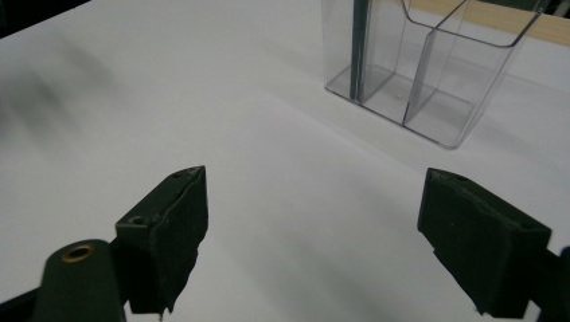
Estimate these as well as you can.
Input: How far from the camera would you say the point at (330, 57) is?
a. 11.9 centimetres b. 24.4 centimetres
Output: b.
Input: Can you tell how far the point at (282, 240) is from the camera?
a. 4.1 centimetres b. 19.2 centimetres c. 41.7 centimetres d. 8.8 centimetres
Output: b.
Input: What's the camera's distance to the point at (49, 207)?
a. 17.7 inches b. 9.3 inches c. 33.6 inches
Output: b.
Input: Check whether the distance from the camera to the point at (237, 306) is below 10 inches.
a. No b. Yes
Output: b.
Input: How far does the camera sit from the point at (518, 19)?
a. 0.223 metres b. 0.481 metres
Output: a.
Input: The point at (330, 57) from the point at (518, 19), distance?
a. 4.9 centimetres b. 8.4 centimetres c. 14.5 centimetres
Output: c.
